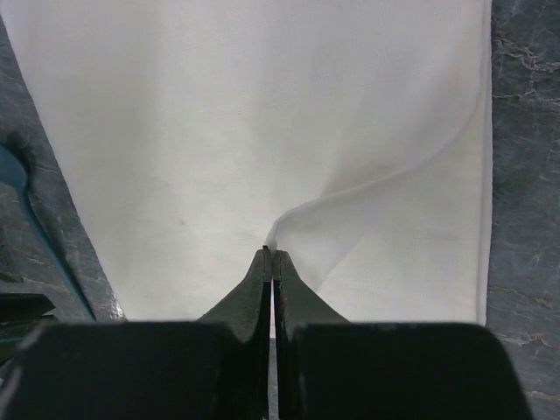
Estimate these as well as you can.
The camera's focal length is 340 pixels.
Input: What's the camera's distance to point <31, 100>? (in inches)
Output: The camera is 9.0 in from point <31, 100>.
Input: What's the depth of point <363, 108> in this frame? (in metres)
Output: Close to 0.172 m.
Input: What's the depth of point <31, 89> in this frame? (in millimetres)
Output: Approximately 225 mm.
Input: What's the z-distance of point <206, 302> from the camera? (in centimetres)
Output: The camera is 25.8 cm from point <206, 302>.
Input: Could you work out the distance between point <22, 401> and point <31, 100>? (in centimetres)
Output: roughly 26.1 cm
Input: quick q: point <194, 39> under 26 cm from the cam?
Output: Yes.
